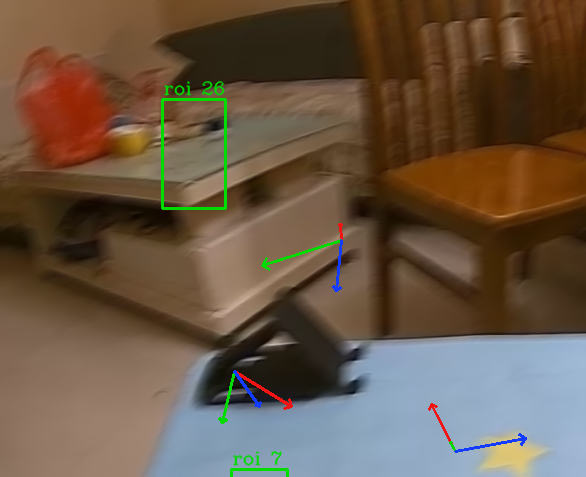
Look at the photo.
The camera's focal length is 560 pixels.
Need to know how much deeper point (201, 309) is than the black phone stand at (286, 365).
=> 0.94 m.
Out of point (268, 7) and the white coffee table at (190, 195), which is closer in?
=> The white coffee table at (190, 195).
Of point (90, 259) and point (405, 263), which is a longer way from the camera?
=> Point (90, 259).
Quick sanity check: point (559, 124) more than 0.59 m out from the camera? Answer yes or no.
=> Yes.
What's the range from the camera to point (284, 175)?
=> 1.61 m.
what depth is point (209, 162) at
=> 1.41 m.
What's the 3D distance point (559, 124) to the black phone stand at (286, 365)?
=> 1.21 m.
